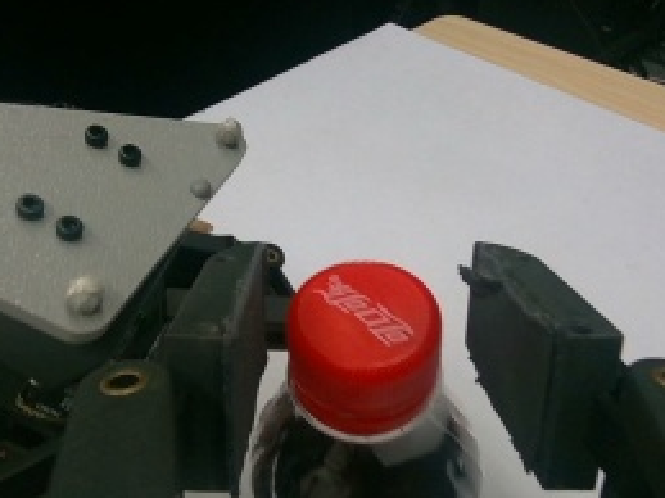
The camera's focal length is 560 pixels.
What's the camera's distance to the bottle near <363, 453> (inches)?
~4.8 in
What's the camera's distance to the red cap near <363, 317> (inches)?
~4.1 in
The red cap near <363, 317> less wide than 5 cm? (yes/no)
Yes
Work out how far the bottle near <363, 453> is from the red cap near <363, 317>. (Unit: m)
~0.035 m
